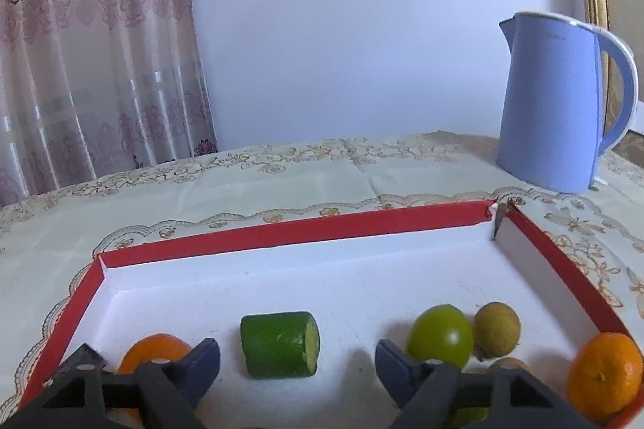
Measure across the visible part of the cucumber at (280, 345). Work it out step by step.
Actual span ≈ 3.2 cm
Opposite edges: (278, 313), (283, 379)
Apparent span = √((283 − 278)² + (379 − 313)²) = 66 px
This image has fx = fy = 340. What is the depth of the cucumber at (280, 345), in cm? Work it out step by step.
Distance from the camera = focal length × actual span ÷ apparent span = 340 × 3.2 ÷ 66 = 16.5 cm
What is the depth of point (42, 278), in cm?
26.8
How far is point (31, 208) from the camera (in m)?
0.440
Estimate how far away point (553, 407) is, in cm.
6.2
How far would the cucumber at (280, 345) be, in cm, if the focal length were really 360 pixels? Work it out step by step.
Distance from the camera = focal length × actual span ÷ apparent span = 360 × 3.2 ÷ 66 = 17.5 cm
